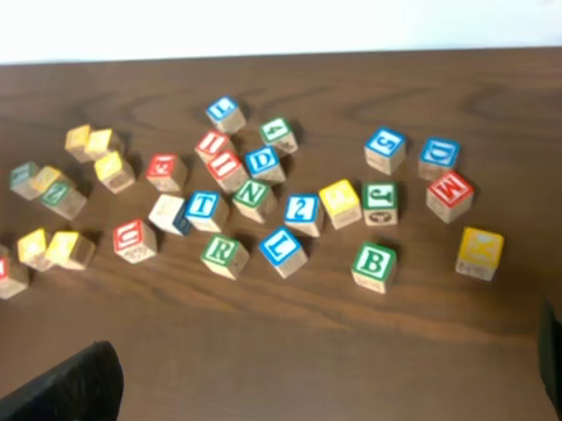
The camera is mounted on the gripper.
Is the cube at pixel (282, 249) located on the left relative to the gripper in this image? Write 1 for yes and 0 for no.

1

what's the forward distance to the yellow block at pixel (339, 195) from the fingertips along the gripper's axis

I'd say 29.2 cm.

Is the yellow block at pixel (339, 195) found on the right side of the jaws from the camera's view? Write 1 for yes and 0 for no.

1

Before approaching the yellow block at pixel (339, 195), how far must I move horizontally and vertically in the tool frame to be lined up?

Go 1.9 cm right and 7.6 cm down.

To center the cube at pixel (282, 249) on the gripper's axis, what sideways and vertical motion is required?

Move the gripper 3.2 cm left and 11.4 cm down.

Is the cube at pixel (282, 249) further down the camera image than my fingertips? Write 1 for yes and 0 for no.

0.

